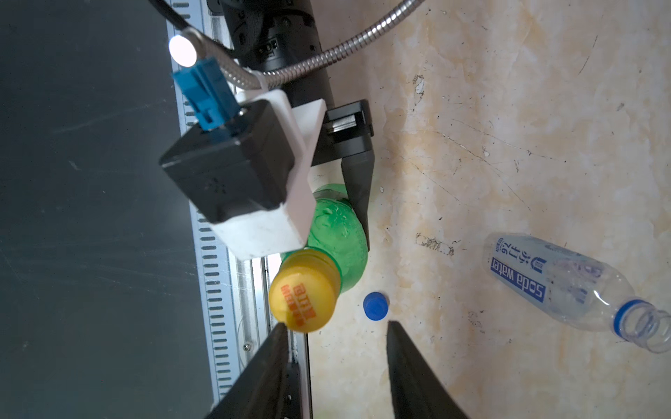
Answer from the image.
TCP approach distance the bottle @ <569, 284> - 97 millimeters
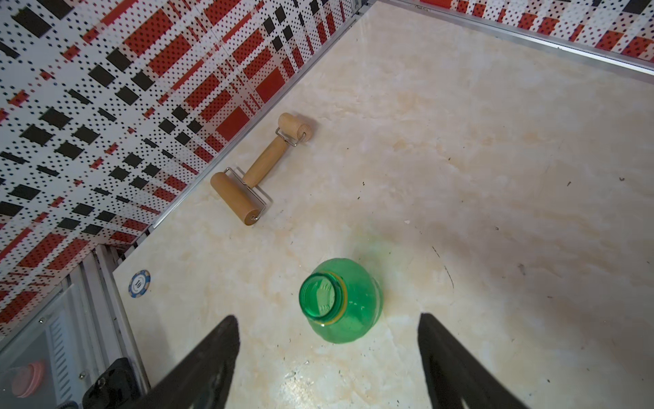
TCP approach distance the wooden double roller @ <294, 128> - 311 millimeters
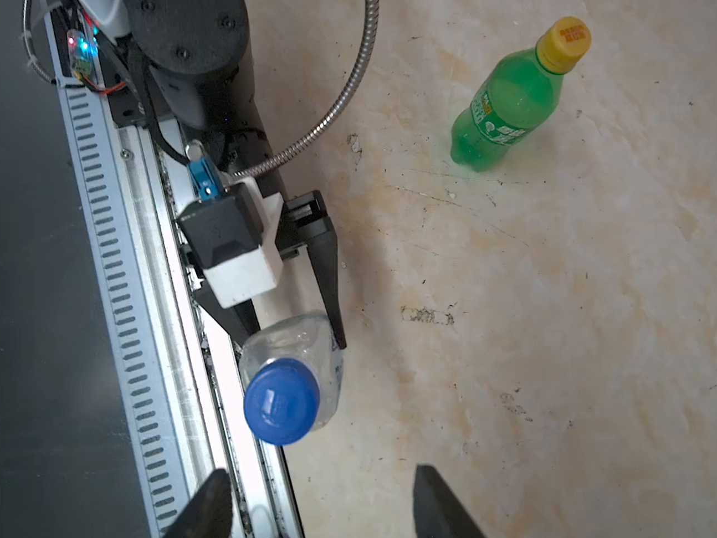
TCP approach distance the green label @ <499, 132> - 296 millimeters
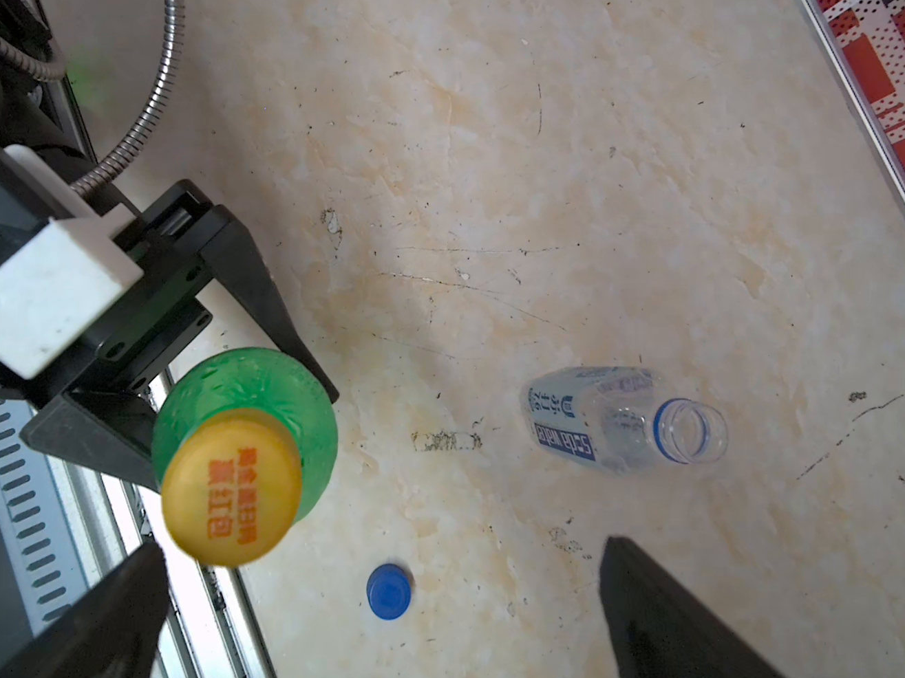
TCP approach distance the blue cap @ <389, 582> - 159 millimeters
